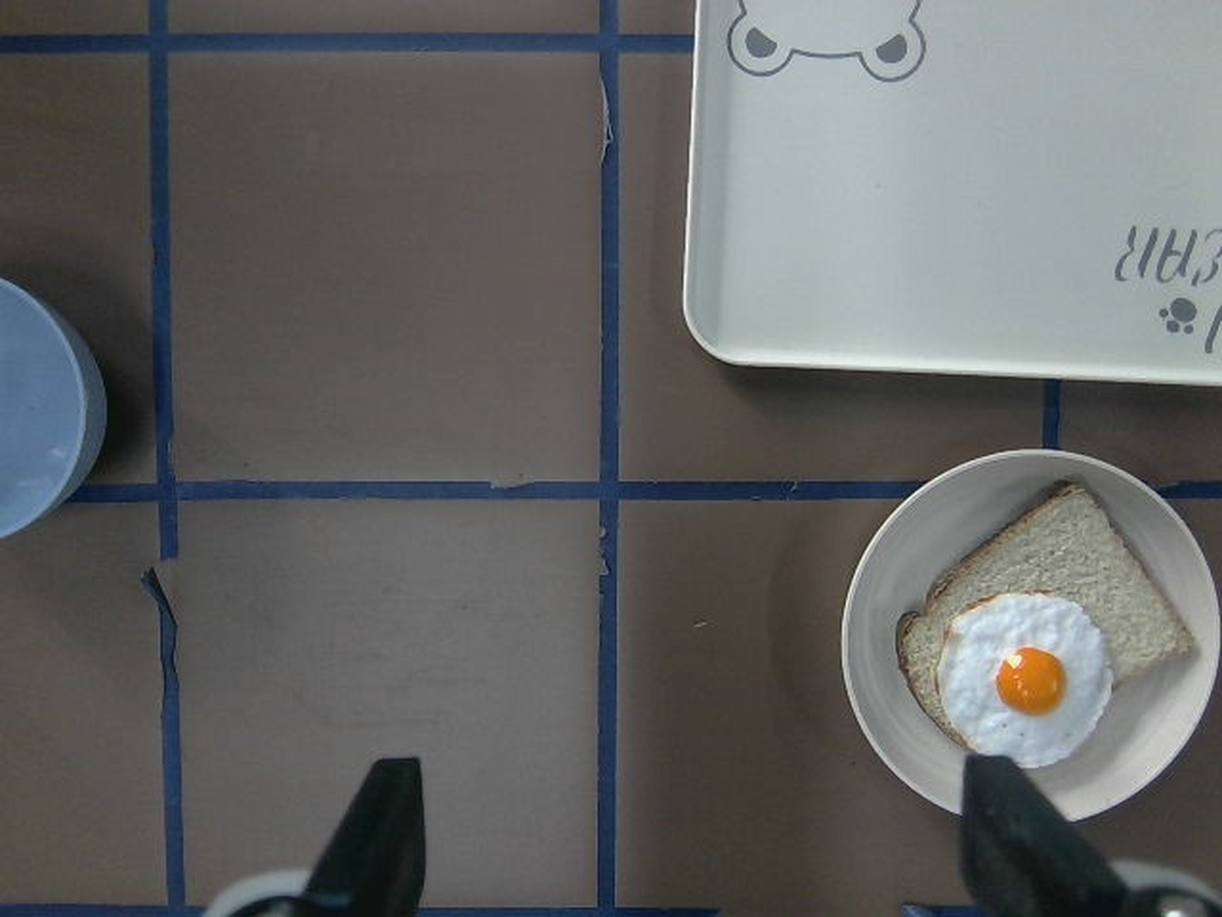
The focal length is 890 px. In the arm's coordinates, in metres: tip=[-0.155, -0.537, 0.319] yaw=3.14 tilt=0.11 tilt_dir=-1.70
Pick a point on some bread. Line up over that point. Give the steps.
Bread: pixel (1062, 549)
Where the gripper would land: (636, 563)
Error right in the picture ≈ 0.223 m
Error up in the picture ≈ 0.004 m
Picture right, in the arm's axes = (cos(yaw), sin(yaw)) = (cos(3.14), sin(3.14)) = (-1.000, 0.002)
Picture up, in the arm's axes = (-sin(yaw), cos(yaw)) = (-0.002, -1.000)
Move = error right × picture right + error up × picture up = 0.223 × (-1.000, 0.002) + 0.004 × (-0.002, -1.000) = (-0.223, -0.004) m
Goal = tip + move = (-0.155, -0.537) + (-0.223, -0.004) = (-0.378, -0.541) m
Length of the move = √((-0.223)² + (-0.004)²) = 0.223 m
Lined up before moving (within 0.02 m)? 0.223 ≥ 0.02, so no
